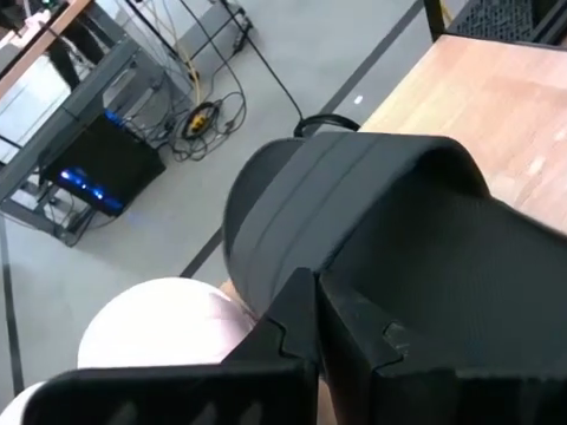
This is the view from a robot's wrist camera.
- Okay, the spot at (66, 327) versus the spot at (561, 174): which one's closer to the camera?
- The spot at (561, 174).
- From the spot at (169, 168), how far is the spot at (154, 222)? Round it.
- 0.4 m.
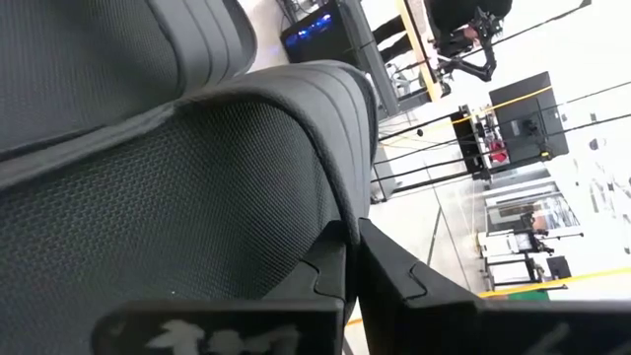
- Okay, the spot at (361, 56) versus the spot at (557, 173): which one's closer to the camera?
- The spot at (361, 56).
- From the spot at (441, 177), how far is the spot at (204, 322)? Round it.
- 3.0 m.
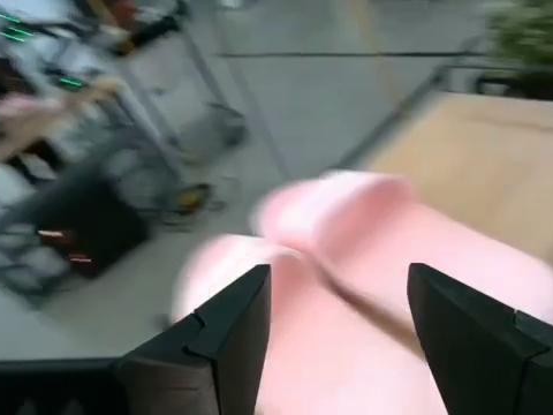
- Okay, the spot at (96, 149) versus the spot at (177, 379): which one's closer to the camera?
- The spot at (177, 379).
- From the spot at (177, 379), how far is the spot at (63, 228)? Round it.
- 2.4 m.
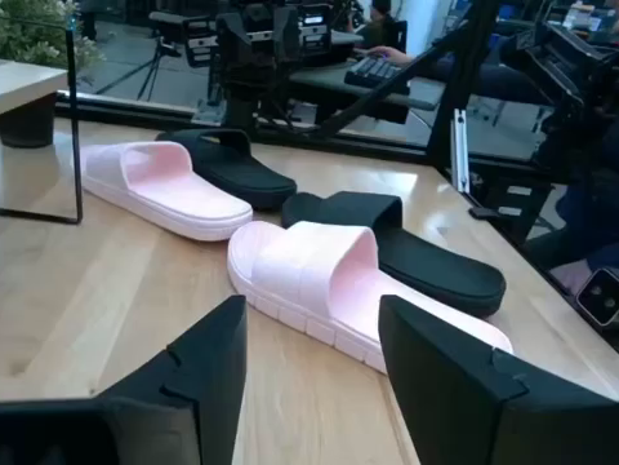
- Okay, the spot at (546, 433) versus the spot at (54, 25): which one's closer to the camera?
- The spot at (546, 433).
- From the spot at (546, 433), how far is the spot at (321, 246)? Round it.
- 0.3 m.
